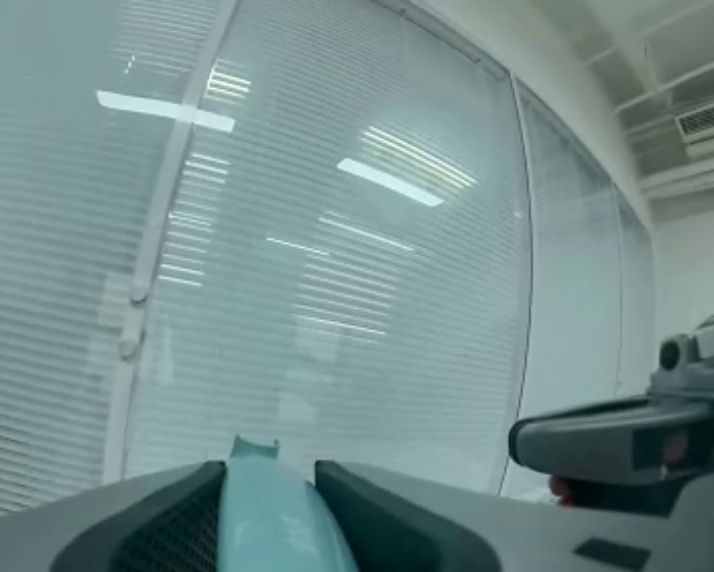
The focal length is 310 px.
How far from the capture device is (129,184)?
0.445 meters

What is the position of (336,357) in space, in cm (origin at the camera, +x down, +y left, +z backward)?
(15.0, 3.9, -64.1)

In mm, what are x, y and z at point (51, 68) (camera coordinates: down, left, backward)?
(-493, 582, -365)

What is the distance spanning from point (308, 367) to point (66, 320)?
47.0 centimetres

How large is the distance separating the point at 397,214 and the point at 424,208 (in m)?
0.094

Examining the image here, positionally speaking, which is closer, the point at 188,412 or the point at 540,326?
the point at 188,412

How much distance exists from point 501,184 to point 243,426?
1.059 meters

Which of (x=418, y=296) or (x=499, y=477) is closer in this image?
(x=418, y=296)

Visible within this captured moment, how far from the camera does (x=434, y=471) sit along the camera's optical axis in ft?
2.516

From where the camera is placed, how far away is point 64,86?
38.1 cm

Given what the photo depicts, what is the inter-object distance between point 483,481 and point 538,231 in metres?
0.863

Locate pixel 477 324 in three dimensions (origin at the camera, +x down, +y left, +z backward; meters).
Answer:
(0.104, -0.341, -0.883)

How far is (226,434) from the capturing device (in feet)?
1.637

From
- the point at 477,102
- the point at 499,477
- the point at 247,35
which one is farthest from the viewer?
the point at 477,102

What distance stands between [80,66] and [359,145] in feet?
2.154

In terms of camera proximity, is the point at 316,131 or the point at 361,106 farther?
the point at 361,106

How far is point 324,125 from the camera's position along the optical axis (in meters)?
0.693

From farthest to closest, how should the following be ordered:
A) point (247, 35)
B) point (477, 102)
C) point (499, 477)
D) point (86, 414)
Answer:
point (477, 102)
point (499, 477)
point (247, 35)
point (86, 414)

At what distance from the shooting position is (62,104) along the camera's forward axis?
14.94 inches

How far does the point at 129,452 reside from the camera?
15.39 inches

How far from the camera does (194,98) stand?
523 millimetres

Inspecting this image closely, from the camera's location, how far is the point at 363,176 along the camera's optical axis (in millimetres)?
730

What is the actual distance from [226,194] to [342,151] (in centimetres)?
30.2
